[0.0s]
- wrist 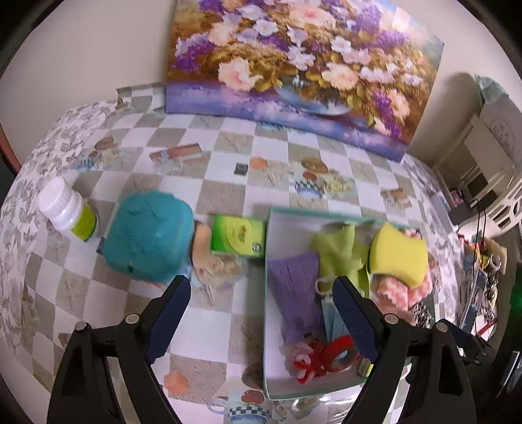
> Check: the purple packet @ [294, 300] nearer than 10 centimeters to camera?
no
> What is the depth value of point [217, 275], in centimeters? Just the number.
23.5
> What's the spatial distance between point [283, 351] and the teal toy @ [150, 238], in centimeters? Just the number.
18.9
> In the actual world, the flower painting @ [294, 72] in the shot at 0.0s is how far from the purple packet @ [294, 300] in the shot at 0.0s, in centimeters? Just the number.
39.4
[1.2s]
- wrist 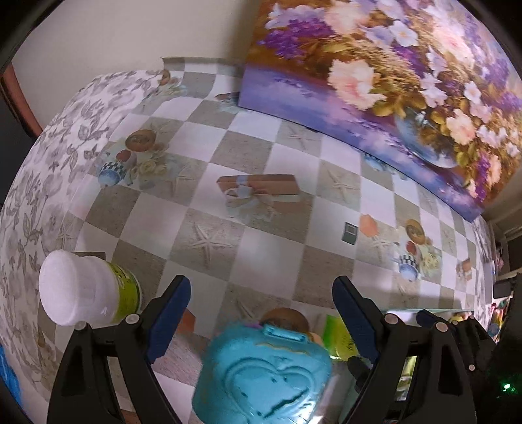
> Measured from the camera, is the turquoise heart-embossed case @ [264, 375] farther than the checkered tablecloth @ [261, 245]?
no
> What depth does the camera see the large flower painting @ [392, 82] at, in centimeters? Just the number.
17.7
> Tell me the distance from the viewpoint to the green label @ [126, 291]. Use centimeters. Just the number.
13.4
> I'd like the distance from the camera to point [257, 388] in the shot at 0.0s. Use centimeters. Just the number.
17.6
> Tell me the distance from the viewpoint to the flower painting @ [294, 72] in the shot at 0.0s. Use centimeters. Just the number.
30.5
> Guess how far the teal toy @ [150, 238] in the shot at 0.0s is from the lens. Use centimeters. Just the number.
15.3
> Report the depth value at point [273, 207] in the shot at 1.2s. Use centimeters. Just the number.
22.4
